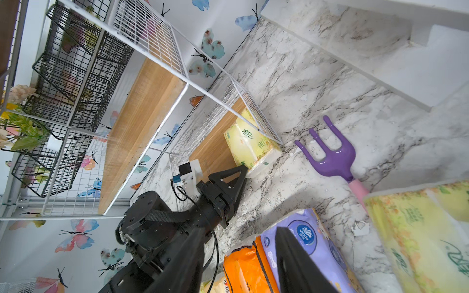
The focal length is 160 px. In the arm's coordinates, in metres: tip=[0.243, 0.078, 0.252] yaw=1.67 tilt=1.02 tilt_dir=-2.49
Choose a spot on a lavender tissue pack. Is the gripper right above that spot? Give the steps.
Lavender tissue pack: pixel (302, 221)
Going straight down, the gripper lands at: (332, 220)
Offset right in the picture ≈ -0.030 m
Offset up in the picture ≈ 0.000 m
Picture right, in the arm's axes = (cos(yaw), sin(yaw)) = (cos(1.67), sin(1.67)) = (-0.099, 0.995)
Picture up, in the arm's axes = (-sin(yaw), cos(yaw)) = (-0.995, -0.099)
Move = offset right × picture right + offset up × picture up = -0.030 × (-0.099, 0.995) + 0.000 × (-0.995, -0.099) = (0.003, -0.030) m
Target = tip + move = (0.243, 0.078) + (0.003, -0.030) = (0.246, 0.048) m
Distance to move = √(0.003² + (-0.030)²) = 0.030 m
Lined up (within 0.02 m)? 0.030 ≥ 0.02, so no
